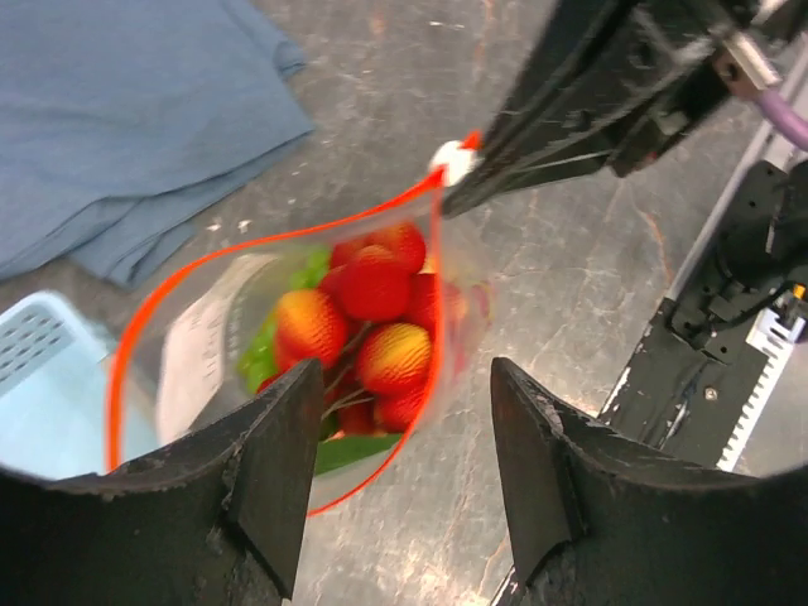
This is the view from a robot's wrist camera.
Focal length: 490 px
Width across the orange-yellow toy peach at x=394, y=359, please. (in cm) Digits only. 4
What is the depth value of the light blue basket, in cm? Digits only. 39
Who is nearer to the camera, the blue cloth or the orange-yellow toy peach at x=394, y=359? orange-yellow toy peach
